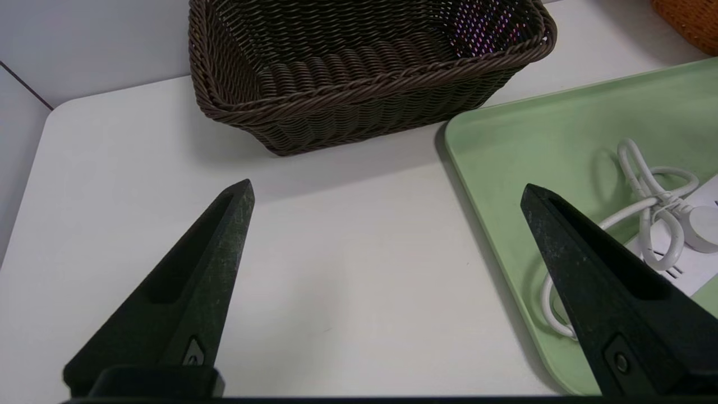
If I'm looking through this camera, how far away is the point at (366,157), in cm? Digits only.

36.3

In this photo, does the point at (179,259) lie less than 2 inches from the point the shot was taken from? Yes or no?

No

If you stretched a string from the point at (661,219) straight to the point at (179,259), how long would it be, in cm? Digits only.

32.8

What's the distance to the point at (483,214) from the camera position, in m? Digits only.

0.318

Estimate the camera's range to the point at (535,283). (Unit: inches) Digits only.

11.1

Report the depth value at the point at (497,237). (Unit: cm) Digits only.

30.6

